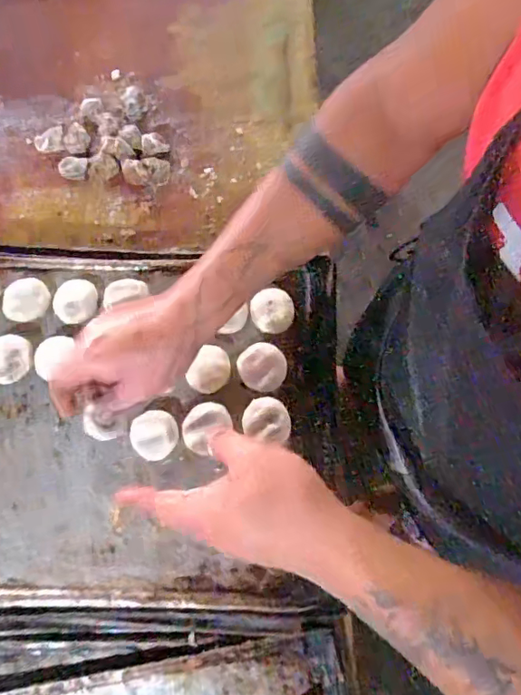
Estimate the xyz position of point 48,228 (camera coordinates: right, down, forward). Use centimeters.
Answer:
(-26.6, -15.2, 62.0)

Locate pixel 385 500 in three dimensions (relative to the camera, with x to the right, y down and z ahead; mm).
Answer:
(85, 100, 371)

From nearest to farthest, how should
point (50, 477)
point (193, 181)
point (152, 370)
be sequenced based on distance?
point (152, 370) → point (50, 477) → point (193, 181)

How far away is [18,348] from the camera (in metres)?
0.53

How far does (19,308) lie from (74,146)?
241 millimetres

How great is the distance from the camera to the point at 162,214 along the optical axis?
24.40 inches

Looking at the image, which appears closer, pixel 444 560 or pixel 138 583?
pixel 444 560

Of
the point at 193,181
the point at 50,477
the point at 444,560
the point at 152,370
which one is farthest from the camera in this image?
the point at 193,181

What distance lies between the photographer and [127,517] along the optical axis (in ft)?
1.63

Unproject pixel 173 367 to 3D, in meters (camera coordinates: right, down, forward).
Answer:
(-0.076, 0.013, 0.451)

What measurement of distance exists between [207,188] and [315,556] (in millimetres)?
432

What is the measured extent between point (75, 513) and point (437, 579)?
31.7cm

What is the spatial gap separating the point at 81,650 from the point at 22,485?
17.2 cm

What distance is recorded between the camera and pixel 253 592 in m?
0.48

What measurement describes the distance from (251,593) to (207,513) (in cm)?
12.6

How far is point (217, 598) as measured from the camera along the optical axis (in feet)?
1.58

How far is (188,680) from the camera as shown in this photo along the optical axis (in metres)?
0.54

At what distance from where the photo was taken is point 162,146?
637 millimetres

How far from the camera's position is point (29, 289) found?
0.55 metres

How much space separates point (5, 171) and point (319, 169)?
0.44m

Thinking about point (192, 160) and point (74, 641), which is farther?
point (192, 160)

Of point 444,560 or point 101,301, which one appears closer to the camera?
point 444,560

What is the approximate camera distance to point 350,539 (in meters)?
0.36
